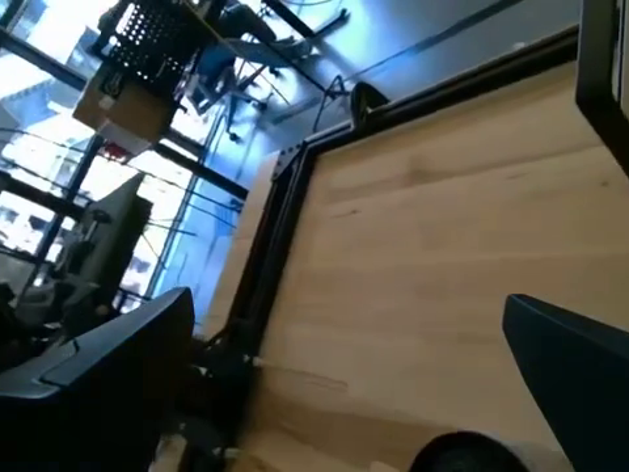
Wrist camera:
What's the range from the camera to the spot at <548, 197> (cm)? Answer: Along the camera's viewing axis, the spot at <548, 197> is 33.5cm out.
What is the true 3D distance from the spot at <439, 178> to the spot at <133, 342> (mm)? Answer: The spot at <439, 178> and the spot at <133, 342> sit about 400mm from each other.
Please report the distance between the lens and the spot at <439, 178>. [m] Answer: Looking through the camera, the spot at <439, 178> is about 0.433m away.
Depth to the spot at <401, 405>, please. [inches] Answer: From where the picture was taken, the spot at <401, 405> is about 14.2in away.
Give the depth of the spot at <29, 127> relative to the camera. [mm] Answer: The spot at <29, 127> is at a depth of 3008mm.
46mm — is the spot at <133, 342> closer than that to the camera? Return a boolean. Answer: False
